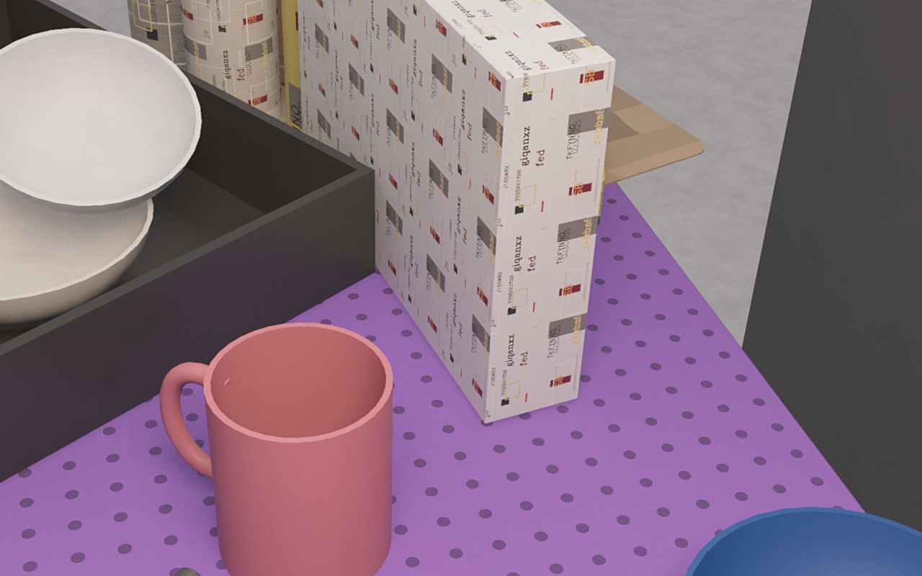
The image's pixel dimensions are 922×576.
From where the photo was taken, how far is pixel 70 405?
69.4cm

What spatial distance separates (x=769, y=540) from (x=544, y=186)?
19.9 centimetres

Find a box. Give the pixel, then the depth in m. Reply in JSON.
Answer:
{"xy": [472, 175], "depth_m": 0.670}

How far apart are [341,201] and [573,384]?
17.6cm

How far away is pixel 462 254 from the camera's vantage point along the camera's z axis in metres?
0.71

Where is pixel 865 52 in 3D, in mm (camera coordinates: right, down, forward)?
(336, -195, 1107)

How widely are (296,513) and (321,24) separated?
14.51 inches

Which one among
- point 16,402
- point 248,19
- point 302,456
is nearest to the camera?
point 302,456

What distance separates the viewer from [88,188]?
810 mm

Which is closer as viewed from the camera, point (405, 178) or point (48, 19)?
point (405, 178)

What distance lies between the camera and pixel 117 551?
2.122 feet

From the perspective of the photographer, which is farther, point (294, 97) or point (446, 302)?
point (294, 97)

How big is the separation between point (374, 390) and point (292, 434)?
64mm

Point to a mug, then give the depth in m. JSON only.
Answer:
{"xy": [294, 480], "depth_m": 0.579}

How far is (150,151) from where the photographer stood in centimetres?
83.2

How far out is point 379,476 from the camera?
0.61m

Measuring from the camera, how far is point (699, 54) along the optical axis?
128.20 inches

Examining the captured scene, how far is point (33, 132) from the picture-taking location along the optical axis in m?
0.82

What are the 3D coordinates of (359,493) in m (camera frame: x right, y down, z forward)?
(-0.046, 0.092, 0.599)
